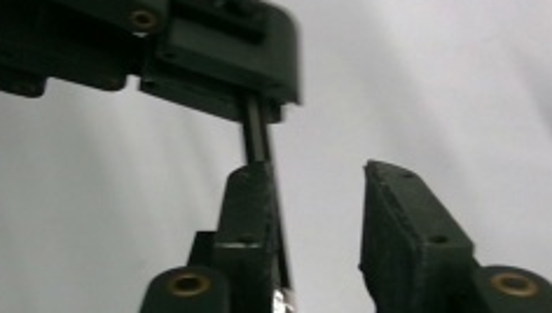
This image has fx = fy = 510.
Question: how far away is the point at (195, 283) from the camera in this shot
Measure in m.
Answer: 0.074 metres.

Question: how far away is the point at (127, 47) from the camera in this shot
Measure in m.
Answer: 0.133 metres.

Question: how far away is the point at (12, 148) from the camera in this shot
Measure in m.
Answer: 0.247 metres.

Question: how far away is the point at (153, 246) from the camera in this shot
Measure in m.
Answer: 0.235 metres.

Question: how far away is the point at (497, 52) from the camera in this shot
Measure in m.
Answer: 0.270 metres.

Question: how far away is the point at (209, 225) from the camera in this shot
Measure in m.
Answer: 0.239 metres.

